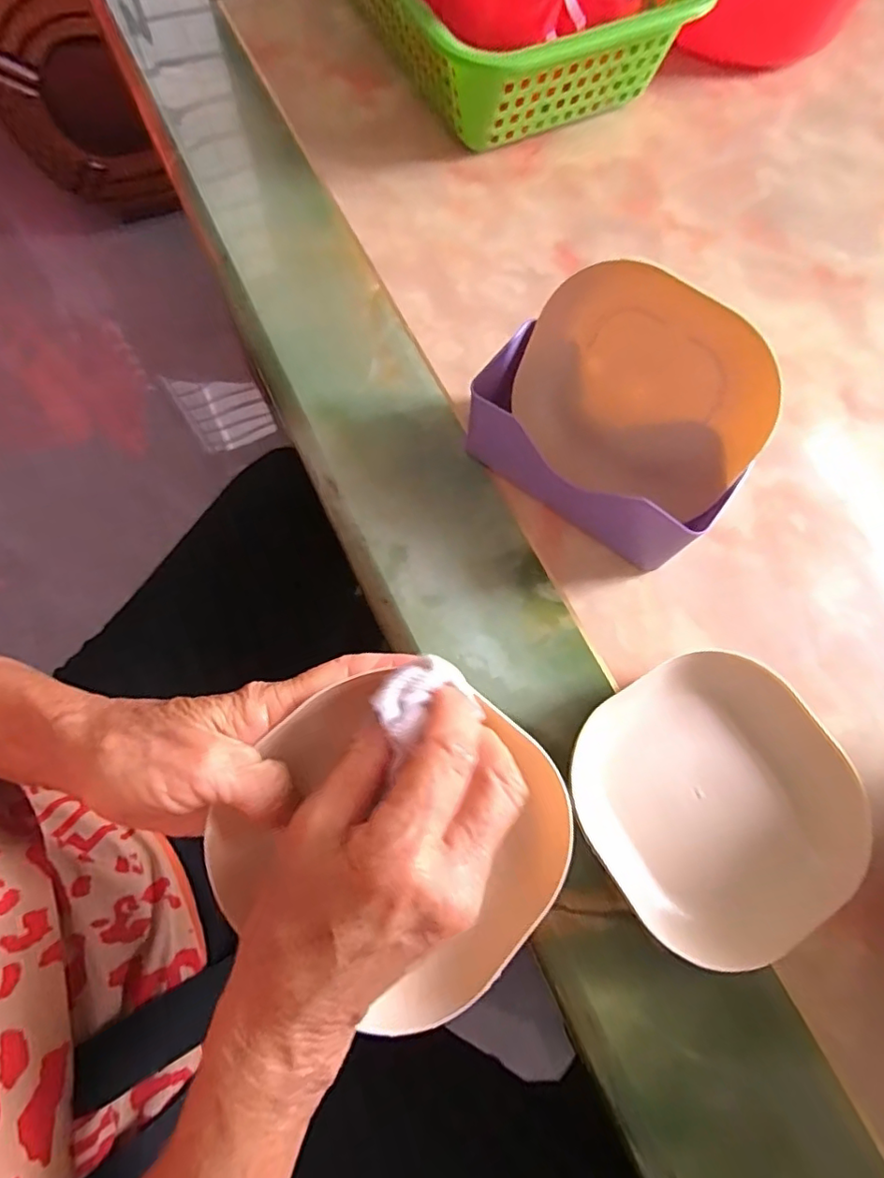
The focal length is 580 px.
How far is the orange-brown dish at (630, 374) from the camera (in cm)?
32.0
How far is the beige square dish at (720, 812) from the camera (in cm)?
28.8
